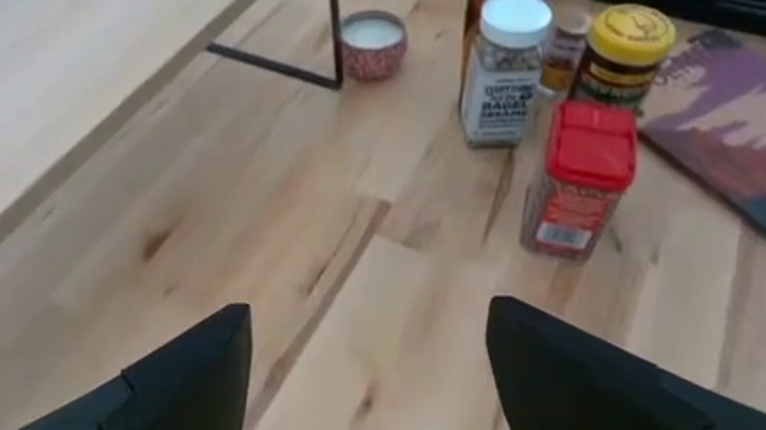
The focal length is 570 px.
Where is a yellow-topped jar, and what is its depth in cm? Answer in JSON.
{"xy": [628, 46], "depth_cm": 34.0}
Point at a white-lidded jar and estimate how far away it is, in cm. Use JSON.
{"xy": [516, 16], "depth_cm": 36.2}
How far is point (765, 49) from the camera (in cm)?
48.8
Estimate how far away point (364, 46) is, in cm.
46.9
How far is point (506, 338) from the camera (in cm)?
9.7
